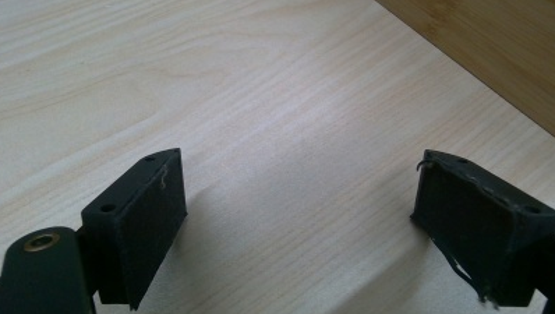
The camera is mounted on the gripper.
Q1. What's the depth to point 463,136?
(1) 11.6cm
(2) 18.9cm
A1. (1)

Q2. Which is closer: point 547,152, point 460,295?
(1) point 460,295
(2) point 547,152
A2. (1)

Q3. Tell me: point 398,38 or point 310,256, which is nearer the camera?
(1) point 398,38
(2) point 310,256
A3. (2)

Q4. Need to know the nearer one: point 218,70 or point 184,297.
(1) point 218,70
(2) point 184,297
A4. (2)

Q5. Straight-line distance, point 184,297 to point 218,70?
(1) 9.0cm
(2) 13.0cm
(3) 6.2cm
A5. (1)

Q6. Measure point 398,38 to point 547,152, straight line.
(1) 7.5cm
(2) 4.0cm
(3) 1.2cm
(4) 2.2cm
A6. (1)

